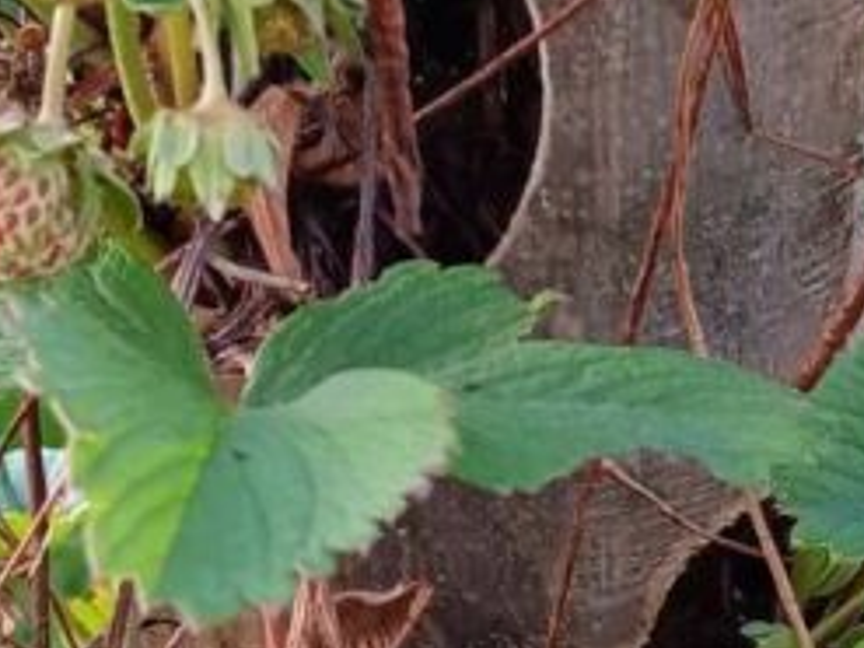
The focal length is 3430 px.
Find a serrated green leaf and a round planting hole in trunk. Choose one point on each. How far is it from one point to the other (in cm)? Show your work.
Serrated green leaf: at (529, 383), depth ≈ 53.6 cm
Round planting hole in trunk: at (445, 57), depth ≈ 65.8 cm
Offset in the image plane ≈ 7.2 cm
Depth offset = 65.8 - 53.6 = 12.2 cm
Total distance = √(offset in the image plane² + depth offset²) = √(7.2² + 12.2²) = 14.2 cm
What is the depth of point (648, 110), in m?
0.62
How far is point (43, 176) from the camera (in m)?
0.54
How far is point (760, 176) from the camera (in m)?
0.64
